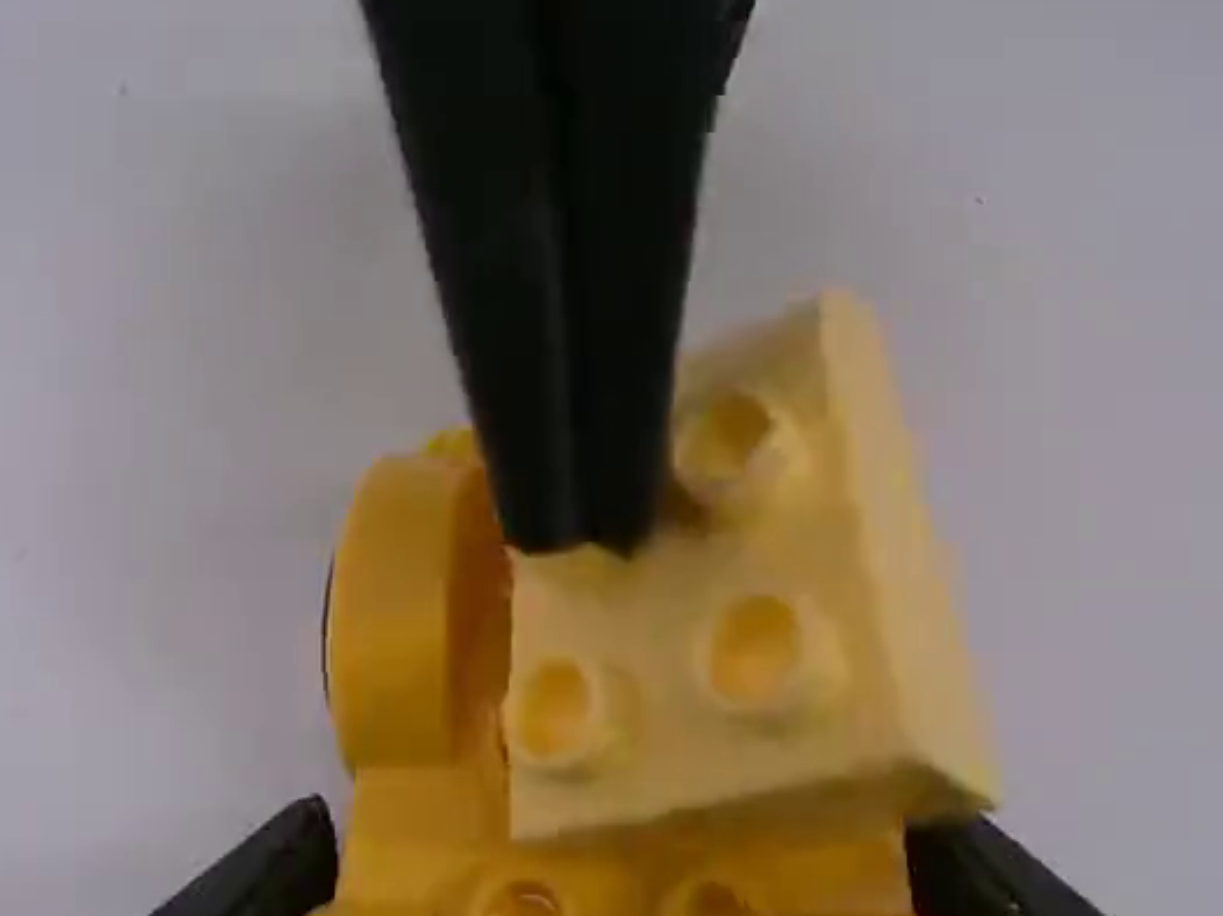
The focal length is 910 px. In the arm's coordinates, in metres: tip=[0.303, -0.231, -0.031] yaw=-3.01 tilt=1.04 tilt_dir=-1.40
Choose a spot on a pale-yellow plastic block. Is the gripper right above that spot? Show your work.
Pale-yellow plastic block: pixel (689, 766)
Going straight down, the gripper lands at: (619, 842)
Offset right in the picture ≈ 0.008 m
Offset up in the picture ≈ -0.003 m
Picture right, in the arm's axes = (cos(yaw), sin(yaw)) = (cos(-3.01), sin(-3.01)) = (-0.991, -0.131)
Picture up, in the arm's axes = (-sin(yaw), cos(yaw)) = (0.131, -0.991)
Move = offset right · picture right + offset up · picture up = 0.008 · (-0.991, -0.131) + (-0.003) · (0.131, -0.991) = (-0.008, 0.002) m
Target = tip + move = (0.303, -0.231) + (-0.008, 0.002) = (0.295, -0.229) m
Length of the move = √((-0.008)² + 0.002²) = 0.008 m
Lined up (within 0.02 m)? 0.008 < 0.02, so yes
